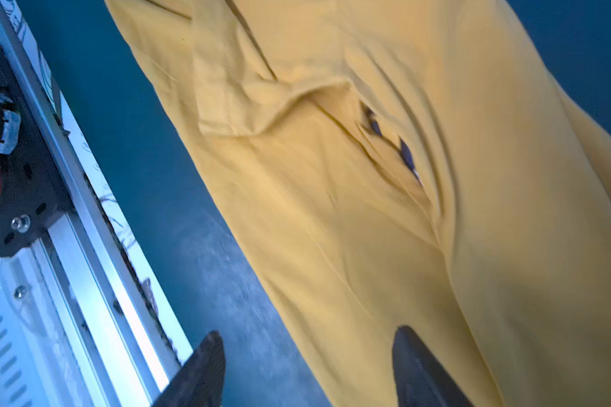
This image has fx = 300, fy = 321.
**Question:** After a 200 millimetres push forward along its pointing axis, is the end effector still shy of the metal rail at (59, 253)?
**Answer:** Nope.

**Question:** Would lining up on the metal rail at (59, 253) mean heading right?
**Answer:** Nope.

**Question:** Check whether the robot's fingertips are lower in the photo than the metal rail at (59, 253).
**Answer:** Yep.

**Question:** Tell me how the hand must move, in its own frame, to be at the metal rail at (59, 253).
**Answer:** Left: 188 millimetres, down: 66 millimetres and forward: 127 millimetres.

